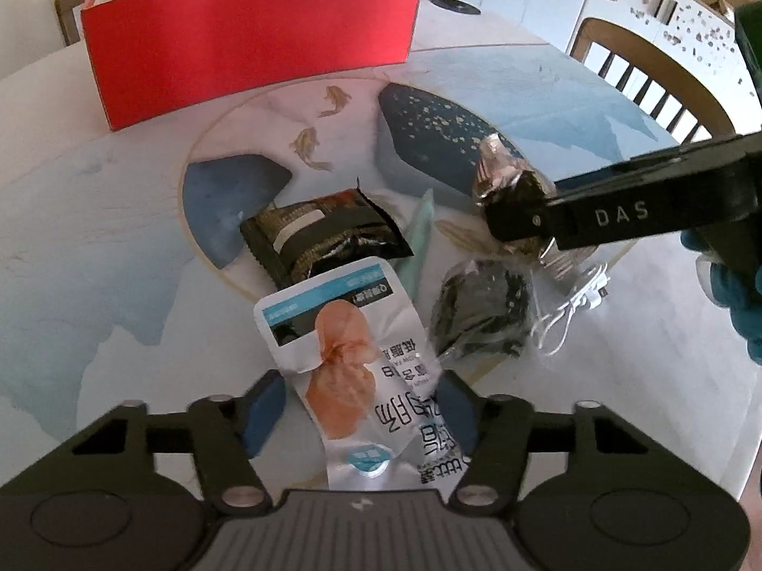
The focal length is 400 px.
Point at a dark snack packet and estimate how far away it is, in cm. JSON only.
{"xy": [298, 242], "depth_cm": 17.4}
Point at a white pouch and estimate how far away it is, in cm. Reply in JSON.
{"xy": [345, 336], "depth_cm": 15.5}
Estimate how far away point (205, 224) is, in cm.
21.0
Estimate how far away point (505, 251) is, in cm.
21.6
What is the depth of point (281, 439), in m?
0.152
